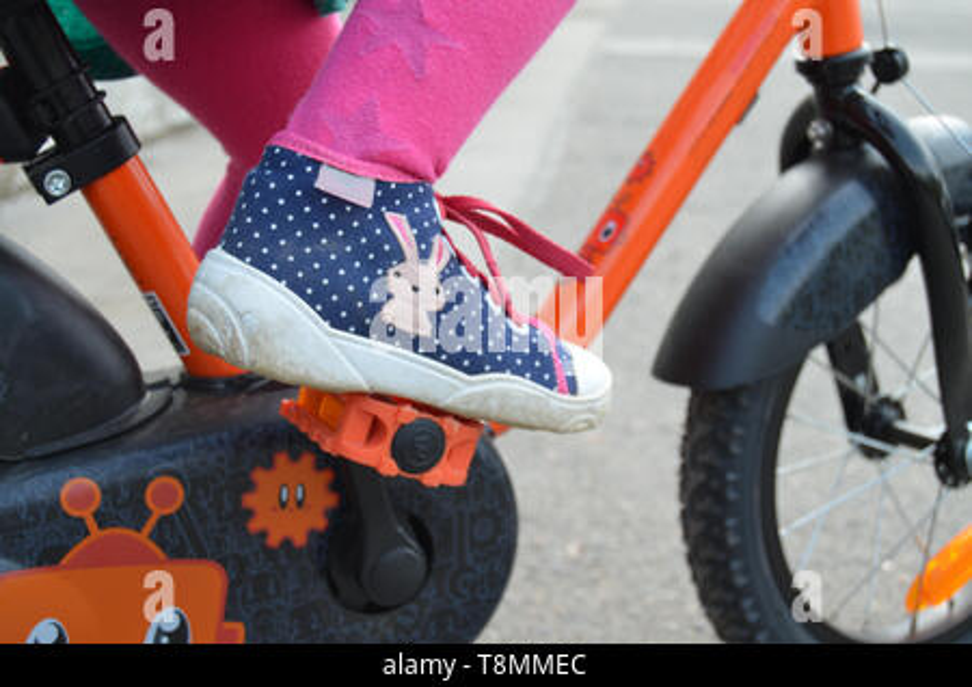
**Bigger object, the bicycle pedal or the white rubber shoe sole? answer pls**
The white rubber shoe sole

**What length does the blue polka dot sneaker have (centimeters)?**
16.8cm

